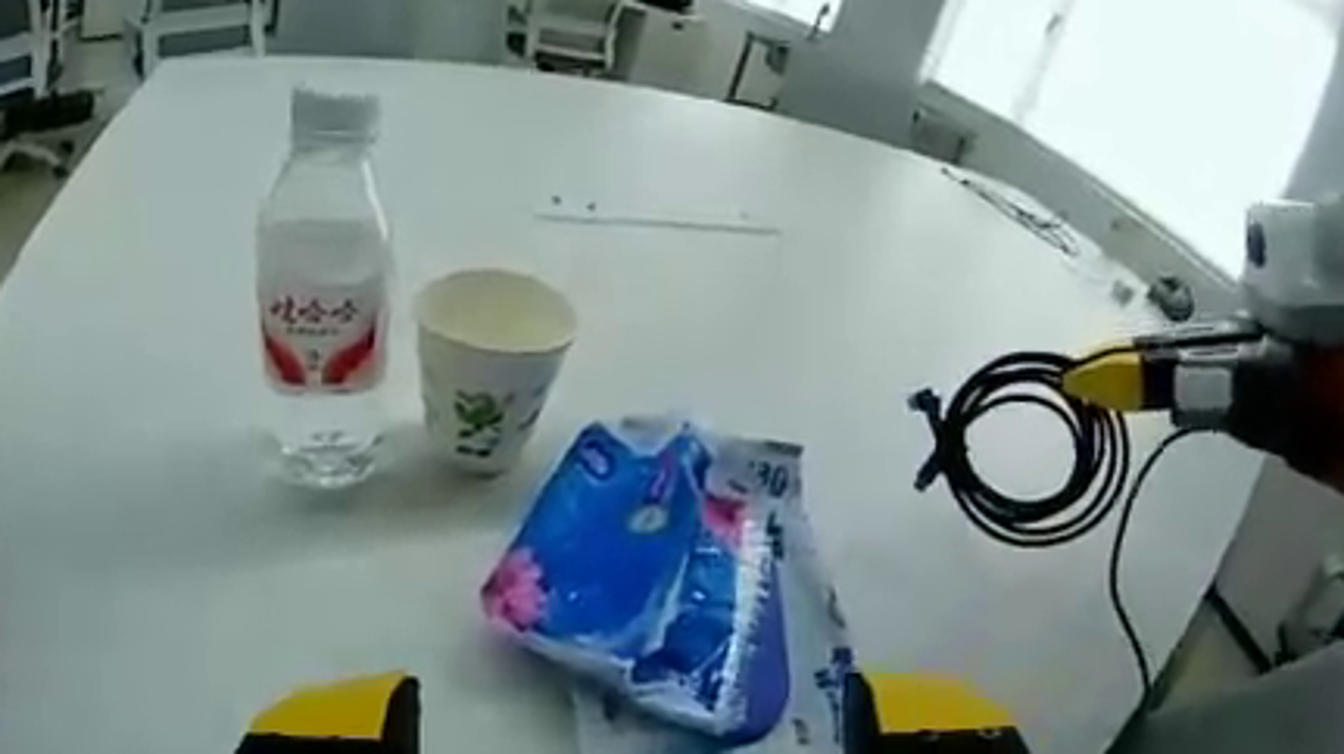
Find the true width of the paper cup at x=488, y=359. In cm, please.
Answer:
Just about 6.1 centimeters.
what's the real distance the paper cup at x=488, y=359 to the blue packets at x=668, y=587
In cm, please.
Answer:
Estimated: 11.5 centimeters.
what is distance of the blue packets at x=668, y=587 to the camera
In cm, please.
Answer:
I'd estimate 24.6 centimeters.
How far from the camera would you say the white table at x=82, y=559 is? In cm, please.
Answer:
I'd say 19.9 centimeters.
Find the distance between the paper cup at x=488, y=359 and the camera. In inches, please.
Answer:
The paper cup at x=488, y=359 sits about 10.3 inches away.
